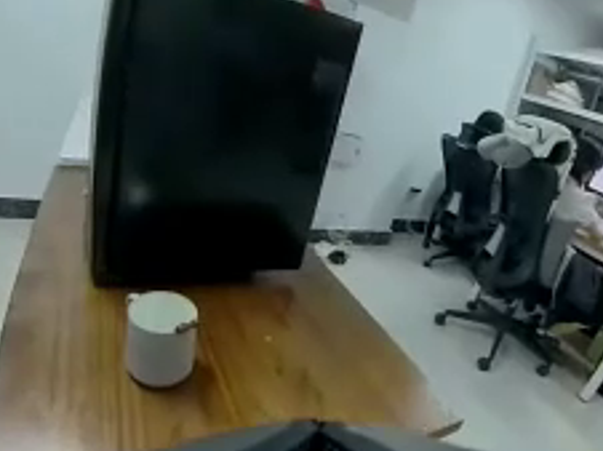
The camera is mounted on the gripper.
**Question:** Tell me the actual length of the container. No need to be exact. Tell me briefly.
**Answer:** around 12 centimetres

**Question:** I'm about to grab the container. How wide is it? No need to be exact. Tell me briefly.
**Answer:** My estimate is 8 centimetres.

